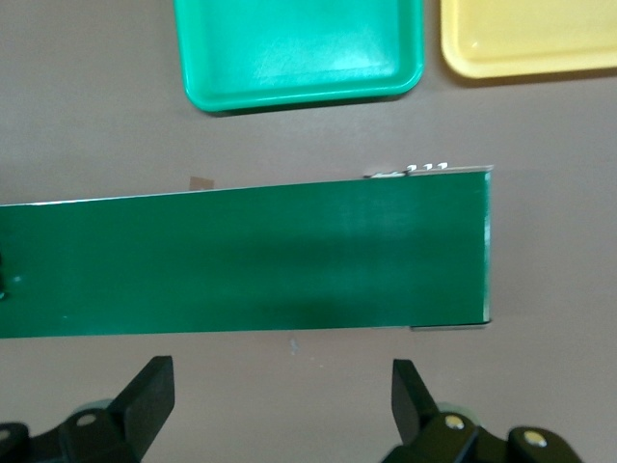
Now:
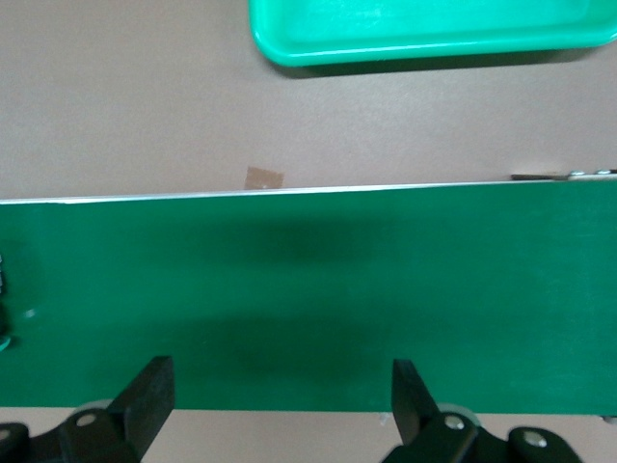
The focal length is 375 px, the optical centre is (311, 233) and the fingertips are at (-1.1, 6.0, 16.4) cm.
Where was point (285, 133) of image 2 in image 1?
[214, 153]
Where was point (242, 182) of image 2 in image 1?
[187, 187]
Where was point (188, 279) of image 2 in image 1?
[145, 249]
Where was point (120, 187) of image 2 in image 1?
[94, 192]
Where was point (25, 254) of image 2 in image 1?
[14, 239]
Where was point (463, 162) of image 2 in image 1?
[329, 167]
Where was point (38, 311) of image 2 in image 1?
[23, 277]
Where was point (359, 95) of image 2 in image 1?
[259, 126]
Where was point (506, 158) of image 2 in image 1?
[357, 164]
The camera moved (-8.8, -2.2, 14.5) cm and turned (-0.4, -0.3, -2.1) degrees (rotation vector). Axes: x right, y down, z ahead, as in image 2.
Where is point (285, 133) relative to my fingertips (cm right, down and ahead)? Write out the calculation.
Same point in image 1: (214, 153)
Lens distortion: small
Without the rotation = (214, 153) rotated by (0.4, 0.3, 2.1) degrees = (219, 147)
Parallax in x = 219 - 285 = -66 px
Pixels from centre = 219 - 311 = -92 px
Depth = (focal length × move right - pixels from centre × move ahead) / parallax = (375 × (-8.8) - (-92) × 14.5) / (-66) = (-3300 - (-1334)) / (-66) = -1966 / (-66) = 29.8 cm
Right of the camera = (x - centre x) × depth / focal length = (285 - 311) × 29.8 / 375 = -2.1 cm
Down from the camera = (y - centre y) × depth / focal length = (133 - 233) × 29.8 / 375 = -7.9 cm
Offset = (right, down, depth) - fingertips = (-2.1, -7.9, 29.8) - (-1.1, 6.0, 16.4) = (-1.0, -13.9, 13.4) cm
Between the fingers? no
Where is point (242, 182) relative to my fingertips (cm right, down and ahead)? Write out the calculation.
Same point in image 1: (187, 187)
Lens distortion: small
Without the rotation = (187, 187) rotated by (0.4, 0.3, 2.1) degrees = (191, 180)
Parallax in x = 191 - 242 = -51 px
Pixels from centre = 191 - 311 = -120 px
Depth = (focal length × move right - pixels from centre × move ahead) / parallax = (375 × (-8.8) - (-120) × 14.5) / (-51) = (-3300 - (-1740)) / (-51) = -1560 / (-51) = 30.6 cm
Right of the camera = (x - centre x) × depth / focal length = (242 - 311) × 30.6 / 375 = -5.6 cm
Down from the camera = (y - centre y) × depth / focal length = (182 - 233) × 30.6 / 375 = -4.2 cm
Offset = (right, down, depth) - fingertips = (-5.6, -4.2, 30.6) - (-1.1, 6.0, 16.4) = (-4.5, -10.2, 14.2) cm
Between the fingers? no
